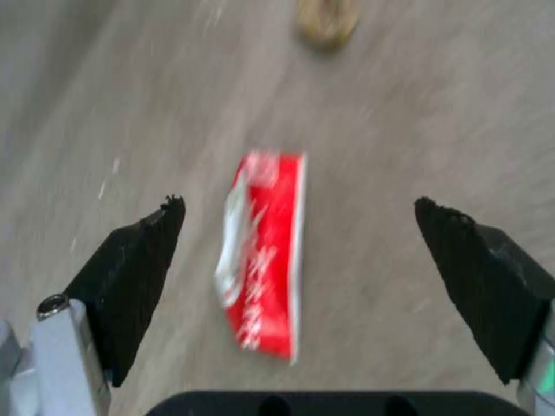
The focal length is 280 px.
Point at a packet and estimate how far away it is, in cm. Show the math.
Location: (263, 253)
Edges: (220, 255), (302, 258)
Size in the image = sqrt((302 - 220)^2 + (258 - 255)^2) = 82 px
Actual size: about 8.7 cm
Distance = focal length * actual size / size in the image = 280 * 8.7 / 82 = 29.7 cm
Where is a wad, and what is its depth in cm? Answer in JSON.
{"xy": [327, 20], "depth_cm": 35.3}
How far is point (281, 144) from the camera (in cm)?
35.0
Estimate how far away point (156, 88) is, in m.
0.40
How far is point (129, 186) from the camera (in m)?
0.37
